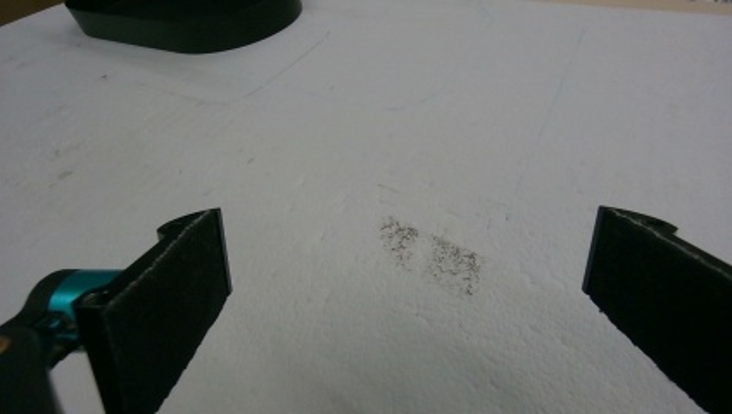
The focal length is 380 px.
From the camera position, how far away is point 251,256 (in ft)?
0.58

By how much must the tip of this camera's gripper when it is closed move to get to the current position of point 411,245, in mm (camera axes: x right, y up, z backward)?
(12, -11, -58)

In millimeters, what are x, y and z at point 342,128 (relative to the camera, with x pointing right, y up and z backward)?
(-15, 50, -239)

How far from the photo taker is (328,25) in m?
0.35

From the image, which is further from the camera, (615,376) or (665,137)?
(665,137)

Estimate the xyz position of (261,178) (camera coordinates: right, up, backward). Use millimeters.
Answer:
(-60, 16, -215)

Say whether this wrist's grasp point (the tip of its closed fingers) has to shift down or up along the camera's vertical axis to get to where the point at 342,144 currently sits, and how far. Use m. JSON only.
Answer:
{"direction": "up", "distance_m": 0.044}

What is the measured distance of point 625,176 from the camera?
0.599 feet

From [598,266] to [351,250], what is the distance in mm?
105

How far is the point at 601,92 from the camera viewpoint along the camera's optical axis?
0.758 feet

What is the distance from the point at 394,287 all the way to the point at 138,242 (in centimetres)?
13.5

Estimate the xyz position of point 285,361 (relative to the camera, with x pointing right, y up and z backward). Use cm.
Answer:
(-3.0, -5.9, -14.1)

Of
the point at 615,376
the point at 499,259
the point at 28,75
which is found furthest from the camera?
the point at 28,75

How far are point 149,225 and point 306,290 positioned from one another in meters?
0.10

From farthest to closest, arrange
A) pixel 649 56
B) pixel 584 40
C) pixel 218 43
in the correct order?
1. pixel 218 43
2. pixel 584 40
3. pixel 649 56

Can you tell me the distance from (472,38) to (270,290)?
254 millimetres

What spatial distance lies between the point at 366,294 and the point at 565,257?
0.277ft

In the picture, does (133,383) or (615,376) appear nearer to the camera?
(133,383)

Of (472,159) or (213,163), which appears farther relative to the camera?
(213,163)

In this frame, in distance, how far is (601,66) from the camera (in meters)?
0.25

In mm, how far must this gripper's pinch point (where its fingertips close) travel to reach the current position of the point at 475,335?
59

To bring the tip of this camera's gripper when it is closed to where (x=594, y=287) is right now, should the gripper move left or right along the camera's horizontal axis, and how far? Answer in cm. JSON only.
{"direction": "right", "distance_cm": 4.7}

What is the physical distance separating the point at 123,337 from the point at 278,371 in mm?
92

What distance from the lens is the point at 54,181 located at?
0.24 meters

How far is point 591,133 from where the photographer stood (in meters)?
0.21

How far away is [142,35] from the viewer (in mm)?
365

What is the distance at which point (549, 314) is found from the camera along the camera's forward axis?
0.14 m
